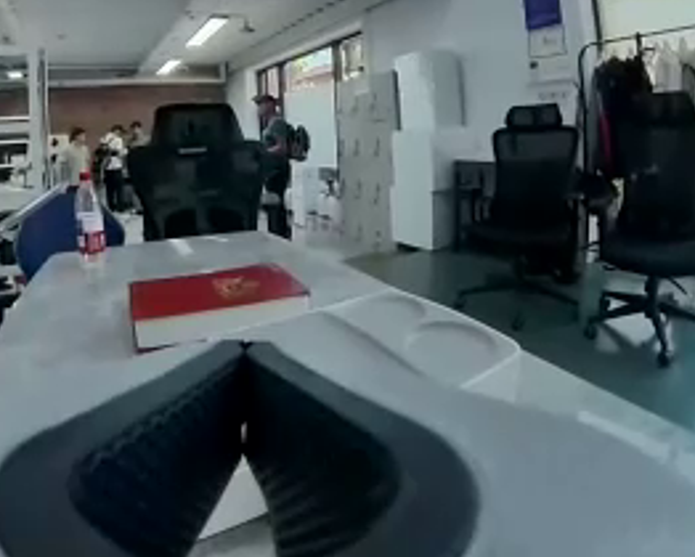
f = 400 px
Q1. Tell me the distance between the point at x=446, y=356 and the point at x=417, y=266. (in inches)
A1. It comes to 111 in.

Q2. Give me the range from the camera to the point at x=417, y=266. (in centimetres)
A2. It's about 317 cm away.

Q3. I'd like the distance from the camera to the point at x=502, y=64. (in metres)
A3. Roughly 2.88 m.

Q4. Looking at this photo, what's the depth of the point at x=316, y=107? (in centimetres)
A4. Approximately 495 cm.

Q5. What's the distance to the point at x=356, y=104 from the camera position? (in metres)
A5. Maybe 3.74 m.

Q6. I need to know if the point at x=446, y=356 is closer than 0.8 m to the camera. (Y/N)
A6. Y

